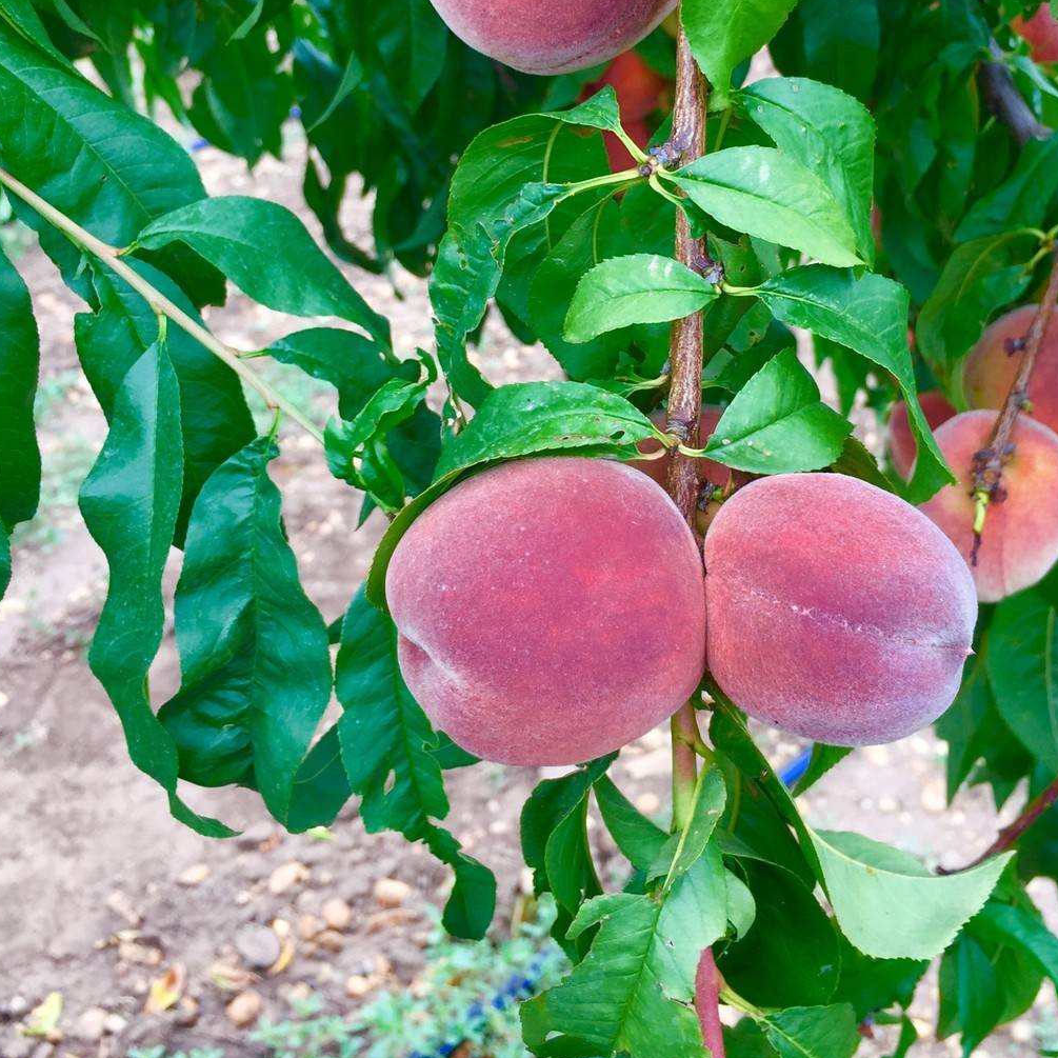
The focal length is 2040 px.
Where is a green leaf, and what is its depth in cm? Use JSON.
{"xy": [139, 558], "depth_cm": 50.9}
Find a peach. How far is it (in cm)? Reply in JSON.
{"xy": [550, 609], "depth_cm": 47.4}
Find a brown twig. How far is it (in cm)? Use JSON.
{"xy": [1018, 395], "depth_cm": 72.1}
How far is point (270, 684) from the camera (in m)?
0.53
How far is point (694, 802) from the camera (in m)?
0.48
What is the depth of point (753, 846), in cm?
52.7
